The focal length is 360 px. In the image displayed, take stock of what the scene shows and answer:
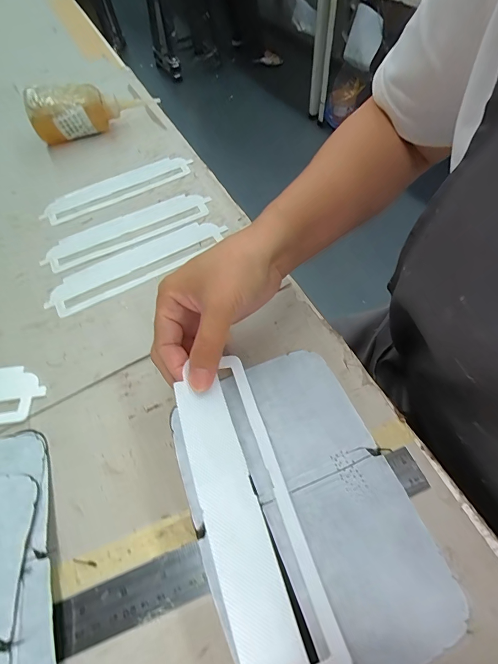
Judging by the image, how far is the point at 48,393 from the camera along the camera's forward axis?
29.5 cm

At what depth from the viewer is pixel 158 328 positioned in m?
0.245

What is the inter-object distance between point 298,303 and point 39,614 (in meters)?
0.278

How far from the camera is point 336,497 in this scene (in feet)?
0.779

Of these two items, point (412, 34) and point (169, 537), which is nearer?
point (169, 537)

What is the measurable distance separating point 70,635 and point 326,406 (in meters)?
0.213

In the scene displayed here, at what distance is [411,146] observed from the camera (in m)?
0.319

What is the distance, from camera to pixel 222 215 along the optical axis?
0.396 meters

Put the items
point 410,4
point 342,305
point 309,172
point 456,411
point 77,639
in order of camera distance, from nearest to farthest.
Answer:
point 77,639 < point 456,411 < point 309,172 < point 342,305 < point 410,4

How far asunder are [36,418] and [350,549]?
0.249 metres

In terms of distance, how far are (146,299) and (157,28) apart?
82.46 inches

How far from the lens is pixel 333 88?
1621 millimetres

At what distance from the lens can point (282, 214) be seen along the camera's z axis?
0.836 feet

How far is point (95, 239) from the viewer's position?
39.1cm

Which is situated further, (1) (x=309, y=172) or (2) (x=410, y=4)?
(2) (x=410, y=4)

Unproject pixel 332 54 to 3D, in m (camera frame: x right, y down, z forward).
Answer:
(0.344, -1.143, 1.477)

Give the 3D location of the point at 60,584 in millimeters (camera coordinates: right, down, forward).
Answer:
(-119, 159, 225)

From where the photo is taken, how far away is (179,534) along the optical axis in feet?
0.771

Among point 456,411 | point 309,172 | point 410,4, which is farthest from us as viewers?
point 410,4

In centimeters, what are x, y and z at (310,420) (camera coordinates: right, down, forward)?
(4.6, 6.6, 26.5)

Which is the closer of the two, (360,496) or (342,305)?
(360,496)

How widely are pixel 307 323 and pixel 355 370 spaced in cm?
5.8

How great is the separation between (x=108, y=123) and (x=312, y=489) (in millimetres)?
544
